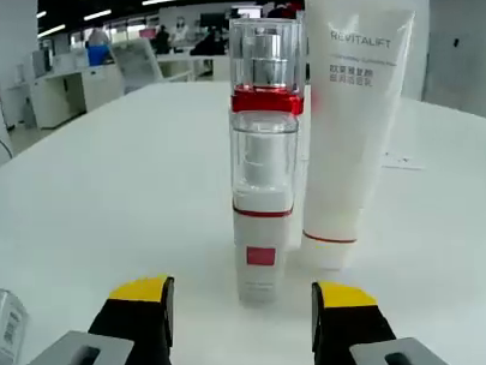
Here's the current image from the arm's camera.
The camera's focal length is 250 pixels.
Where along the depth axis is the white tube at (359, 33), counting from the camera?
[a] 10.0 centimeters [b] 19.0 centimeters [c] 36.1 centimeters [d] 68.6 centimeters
[a] 10.0 centimeters
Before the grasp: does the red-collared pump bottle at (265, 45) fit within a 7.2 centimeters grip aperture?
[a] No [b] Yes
[b] Yes
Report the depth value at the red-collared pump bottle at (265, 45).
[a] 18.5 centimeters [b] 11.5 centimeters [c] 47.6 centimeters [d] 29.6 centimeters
[b] 11.5 centimeters
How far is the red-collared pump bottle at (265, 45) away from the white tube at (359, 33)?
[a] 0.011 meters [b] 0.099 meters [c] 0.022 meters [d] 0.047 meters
[d] 0.047 meters
